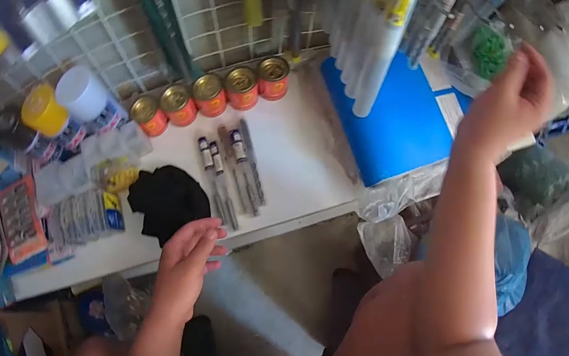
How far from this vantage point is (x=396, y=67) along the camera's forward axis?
0.506 meters

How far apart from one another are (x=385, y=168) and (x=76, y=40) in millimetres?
517

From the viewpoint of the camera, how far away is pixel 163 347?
1.065 feet

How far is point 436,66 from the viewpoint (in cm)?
52.0

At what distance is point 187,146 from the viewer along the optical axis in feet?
1.766

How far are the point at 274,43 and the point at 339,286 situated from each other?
0.638 meters

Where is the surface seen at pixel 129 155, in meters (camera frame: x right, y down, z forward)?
(-0.262, -0.042, 0.491)

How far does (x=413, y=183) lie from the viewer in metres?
0.514

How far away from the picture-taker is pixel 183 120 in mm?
539

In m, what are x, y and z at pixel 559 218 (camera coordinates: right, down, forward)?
(0.727, 0.088, 0.603)

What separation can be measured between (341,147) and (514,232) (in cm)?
47.2

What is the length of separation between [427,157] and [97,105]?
1.719 feet

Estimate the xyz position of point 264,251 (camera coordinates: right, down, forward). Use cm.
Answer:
(-5.6, 19.9, 85.2)

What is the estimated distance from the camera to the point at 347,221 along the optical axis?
0.913m

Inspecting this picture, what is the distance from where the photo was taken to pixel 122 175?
0.501 metres

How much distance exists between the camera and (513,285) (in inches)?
20.85

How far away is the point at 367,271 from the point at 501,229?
399 mm
